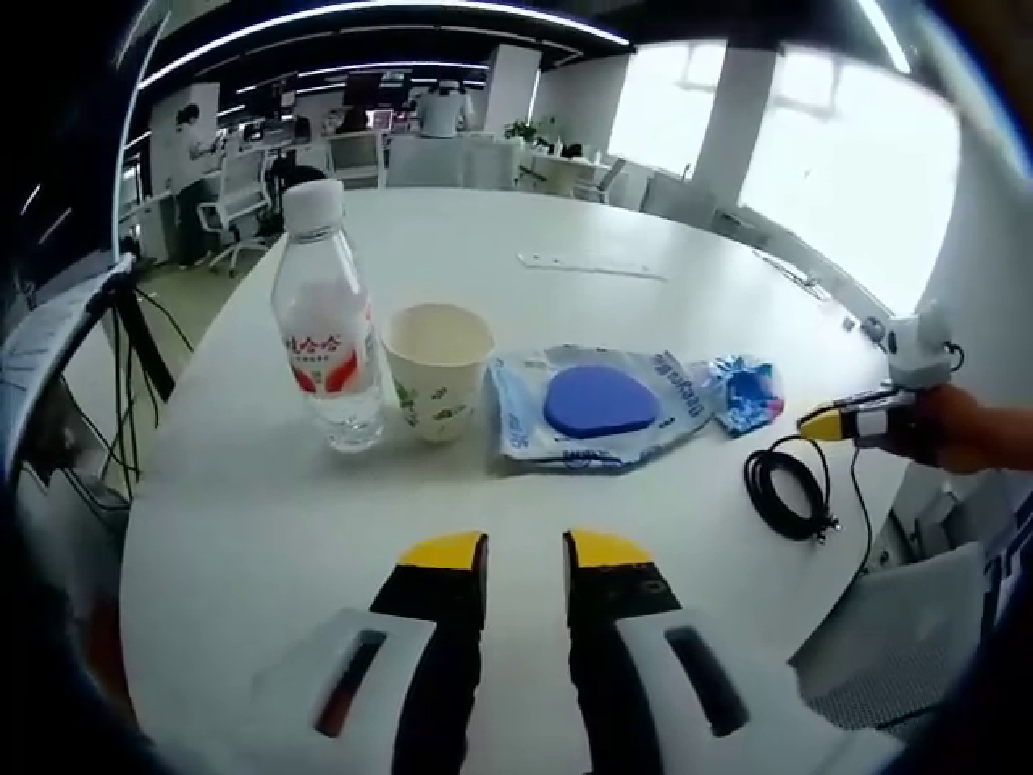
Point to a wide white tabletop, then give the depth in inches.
(646, 242), 30.5 inches
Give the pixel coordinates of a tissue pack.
(744, 388)
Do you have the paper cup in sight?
yes
